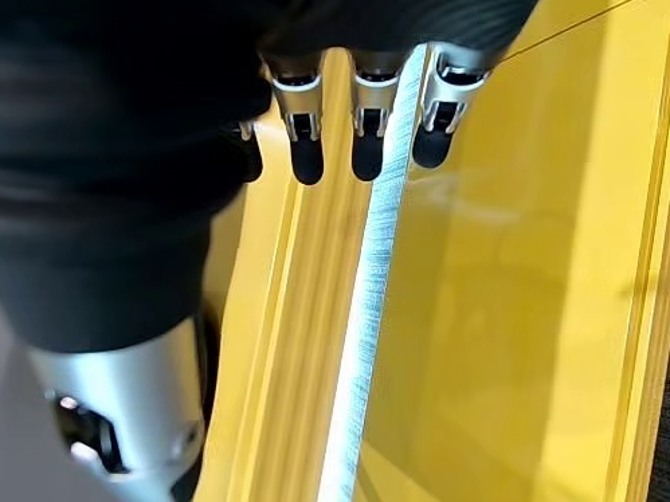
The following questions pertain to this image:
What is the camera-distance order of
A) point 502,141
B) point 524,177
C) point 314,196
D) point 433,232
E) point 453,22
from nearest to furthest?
1. point 453,22
2. point 314,196
3. point 524,177
4. point 502,141
5. point 433,232

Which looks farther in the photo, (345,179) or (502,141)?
(502,141)

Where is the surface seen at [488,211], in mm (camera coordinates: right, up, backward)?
(209, 54, -583)

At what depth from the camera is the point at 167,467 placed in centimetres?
10.7

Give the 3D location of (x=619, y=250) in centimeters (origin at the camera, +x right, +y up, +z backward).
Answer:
(28.1, 0.1, -42.5)

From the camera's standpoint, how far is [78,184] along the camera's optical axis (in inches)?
2.34

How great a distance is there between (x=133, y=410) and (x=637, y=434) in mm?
460

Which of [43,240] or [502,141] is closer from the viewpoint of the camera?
[43,240]

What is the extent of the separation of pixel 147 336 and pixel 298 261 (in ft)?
0.47

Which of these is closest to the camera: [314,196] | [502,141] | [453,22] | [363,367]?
[453,22]

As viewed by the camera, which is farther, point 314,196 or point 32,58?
point 314,196

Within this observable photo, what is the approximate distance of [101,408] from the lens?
0.09 m

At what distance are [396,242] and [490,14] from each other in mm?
696

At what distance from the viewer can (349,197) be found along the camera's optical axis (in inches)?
8.99

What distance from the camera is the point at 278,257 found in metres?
0.23

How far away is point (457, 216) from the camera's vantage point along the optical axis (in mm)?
637

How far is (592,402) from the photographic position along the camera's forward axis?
0.43 meters

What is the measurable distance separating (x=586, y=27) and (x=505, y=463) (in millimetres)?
510

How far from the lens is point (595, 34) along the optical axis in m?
0.47

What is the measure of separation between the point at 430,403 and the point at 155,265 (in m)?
0.62

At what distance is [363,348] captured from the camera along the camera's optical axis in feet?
2.70

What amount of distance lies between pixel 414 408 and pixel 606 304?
332 millimetres

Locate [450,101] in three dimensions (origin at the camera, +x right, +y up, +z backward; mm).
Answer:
(33, 43, -121)
